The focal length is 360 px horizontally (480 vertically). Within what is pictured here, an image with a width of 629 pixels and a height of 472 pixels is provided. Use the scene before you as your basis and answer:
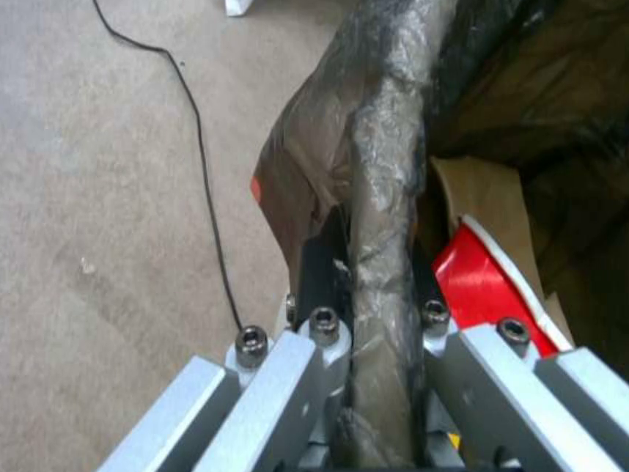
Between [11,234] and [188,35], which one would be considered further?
[188,35]

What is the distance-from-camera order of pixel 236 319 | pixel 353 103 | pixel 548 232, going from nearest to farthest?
pixel 353 103, pixel 548 232, pixel 236 319

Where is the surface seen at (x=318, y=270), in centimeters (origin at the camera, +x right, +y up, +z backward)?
(0.1, -0.8, -11.4)

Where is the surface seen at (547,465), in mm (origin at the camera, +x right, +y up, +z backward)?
(39, -29, -61)

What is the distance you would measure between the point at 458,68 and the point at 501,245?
0.112m

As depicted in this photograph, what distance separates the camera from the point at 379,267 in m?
0.099

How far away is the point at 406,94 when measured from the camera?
0.372 ft

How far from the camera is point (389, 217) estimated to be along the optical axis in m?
0.102

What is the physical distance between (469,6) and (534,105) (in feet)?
0.334

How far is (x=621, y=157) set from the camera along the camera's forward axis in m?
0.219

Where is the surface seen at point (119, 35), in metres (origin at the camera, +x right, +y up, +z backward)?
(-0.451, 0.349, -0.818)

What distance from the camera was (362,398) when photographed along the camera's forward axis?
90mm

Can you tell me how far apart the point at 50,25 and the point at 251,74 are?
20.36 inches

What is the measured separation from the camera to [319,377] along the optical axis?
0.087 meters

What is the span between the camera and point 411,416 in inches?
3.58

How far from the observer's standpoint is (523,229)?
23.6 centimetres

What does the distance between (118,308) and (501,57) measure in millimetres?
537

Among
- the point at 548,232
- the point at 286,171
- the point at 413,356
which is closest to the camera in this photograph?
the point at 413,356

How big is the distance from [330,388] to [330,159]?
68 mm

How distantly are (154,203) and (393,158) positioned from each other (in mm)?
584

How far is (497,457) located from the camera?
7.6 centimetres

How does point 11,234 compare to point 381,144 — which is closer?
point 381,144

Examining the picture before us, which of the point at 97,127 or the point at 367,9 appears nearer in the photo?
the point at 367,9
